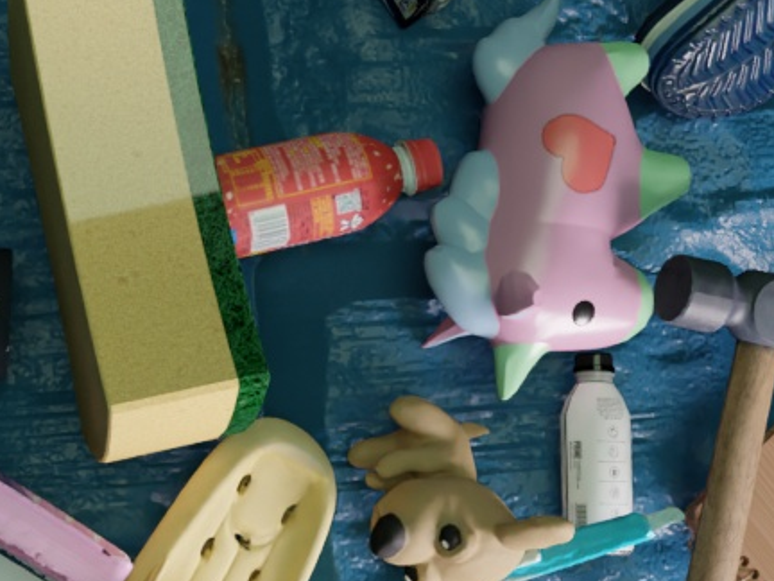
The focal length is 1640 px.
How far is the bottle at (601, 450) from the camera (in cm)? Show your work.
Opposite edges: (593, 352), (598, 522)
Actual span ≈ 9.9 cm
Span in the image = √((598 - 593)² + (522 - 352)²) = 170 px
Distance from the camera = focal length × actual span / span in the image = 1640 × 9.9 / 170 = 95.5 cm
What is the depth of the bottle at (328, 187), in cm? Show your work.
Opposite edges: (224, 207), (442, 159)
Actual span ≈ 12.9 cm
Span in the image = √((442 - 224)² + (207 - 159)²) = 223 px
Distance from the camera = focal length × actual span / span in the image = 1640 × 12.9 / 223 = 94.9 cm
